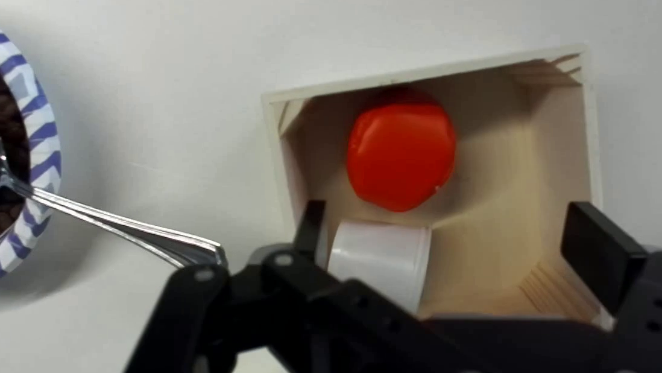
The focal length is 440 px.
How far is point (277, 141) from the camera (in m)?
0.18
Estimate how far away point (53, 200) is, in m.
0.20
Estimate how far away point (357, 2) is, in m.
0.23
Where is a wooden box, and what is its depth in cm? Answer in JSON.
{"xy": [516, 100], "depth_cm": 23.4}
